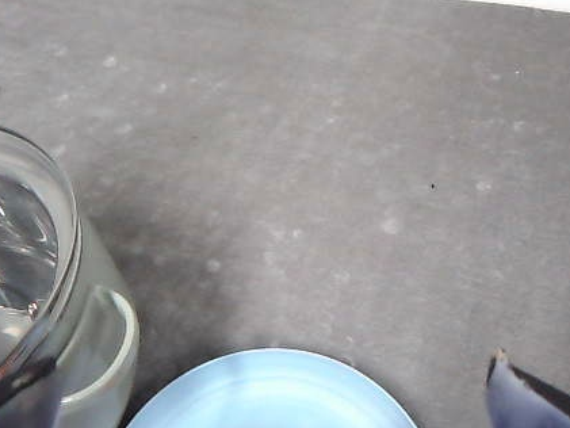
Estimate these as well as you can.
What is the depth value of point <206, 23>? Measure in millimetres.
Approximately 695 millimetres.
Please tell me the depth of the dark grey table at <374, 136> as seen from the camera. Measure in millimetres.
Approximately 558 millimetres.
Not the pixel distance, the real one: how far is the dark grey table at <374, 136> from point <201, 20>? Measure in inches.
Approximately 10.6 inches.
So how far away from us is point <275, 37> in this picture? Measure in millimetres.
Approximately 670 millimetres.
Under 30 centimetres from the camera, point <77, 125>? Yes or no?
No.
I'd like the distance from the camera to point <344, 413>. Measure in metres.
Approximately 0.380 metres.
